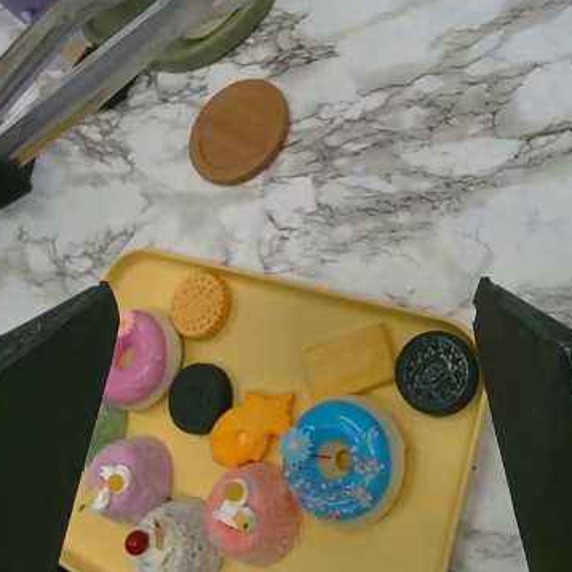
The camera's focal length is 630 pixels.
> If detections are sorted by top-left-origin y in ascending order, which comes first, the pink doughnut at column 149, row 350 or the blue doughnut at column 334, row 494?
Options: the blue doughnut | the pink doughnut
the pink doughnut
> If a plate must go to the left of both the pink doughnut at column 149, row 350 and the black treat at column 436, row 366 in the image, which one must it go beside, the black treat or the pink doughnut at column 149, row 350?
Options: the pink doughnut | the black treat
the pink doughnut
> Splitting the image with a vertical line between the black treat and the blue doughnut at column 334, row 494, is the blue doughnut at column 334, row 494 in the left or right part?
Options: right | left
left
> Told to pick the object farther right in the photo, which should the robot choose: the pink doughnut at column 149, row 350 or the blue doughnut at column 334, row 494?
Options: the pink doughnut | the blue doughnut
the blue doughnut
